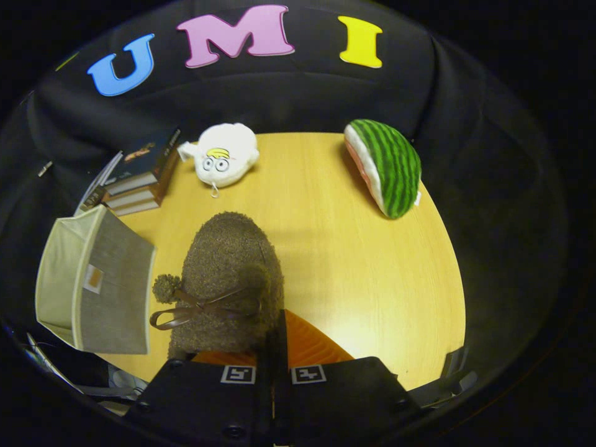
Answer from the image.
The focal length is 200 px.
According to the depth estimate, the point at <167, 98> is 48.9 centimetres from the camera.
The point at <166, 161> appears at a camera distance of 41.3 centimetres.
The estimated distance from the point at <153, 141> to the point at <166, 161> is 11.5 centimetres.
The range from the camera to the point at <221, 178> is 41.6 centimetres.
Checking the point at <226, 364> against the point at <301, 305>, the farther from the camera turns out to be the point at <301, 305>.
